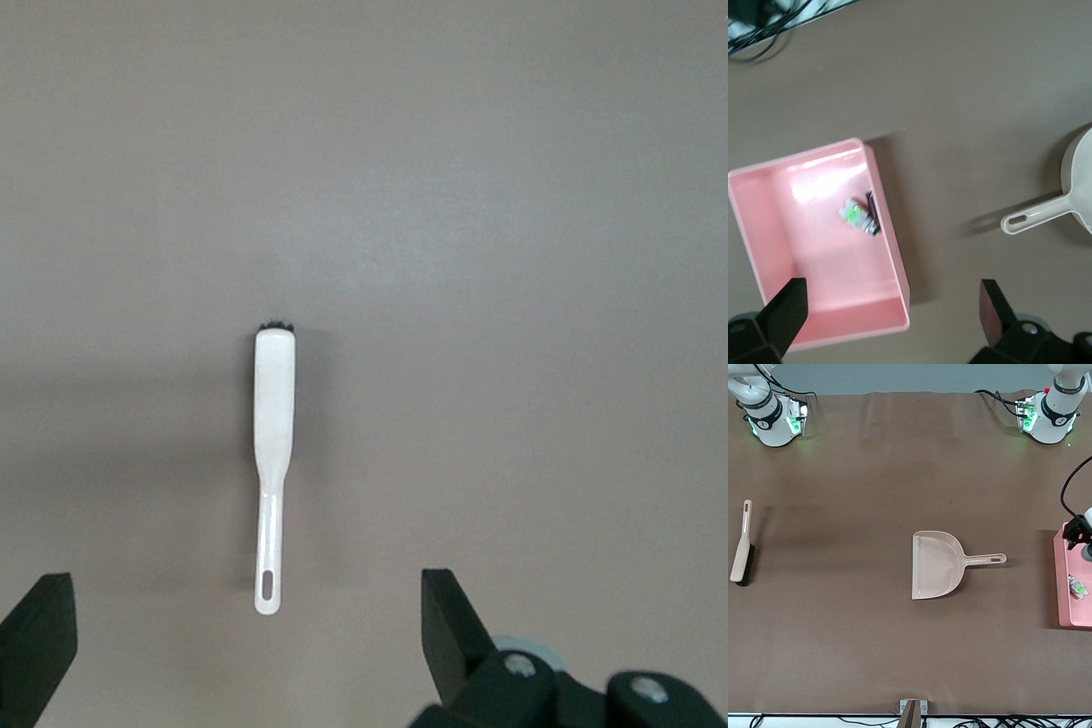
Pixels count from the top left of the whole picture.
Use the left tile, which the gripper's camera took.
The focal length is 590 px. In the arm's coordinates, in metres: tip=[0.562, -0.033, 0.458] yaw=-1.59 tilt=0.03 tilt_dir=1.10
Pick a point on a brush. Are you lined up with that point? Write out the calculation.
Brush: at (273, 439)
Where the gripper would land: (282, 384)
Error right in the image ≈ -0.010 m
Error up in the image ≈ -0.054 m
Image right, in the arm's axes = (cos(yaw), sin(yaw)) = (cos(-1.59), sin(-1.59)) = (-0.019, -1.000)
Image up, in the arm's axes = (-sin(yaw), cos(yaw)) = (1.000, -0.019)
Move = error right * image right + error up * image up = -0.010 * (-0.019, -1.000) + (-0.054) * (1.000, -0.019) = (-0.054, 0.011) m
New position = tip + move = (0.562, -0.033) + (-0.054, 0.011) = (0.508, -0.022) m
Distance to move = sqrt((-0.054)^2 + 0.011^2) = 0.055 m
Lined up (within 0.02 m)? 0.055 >= 0.02, so no
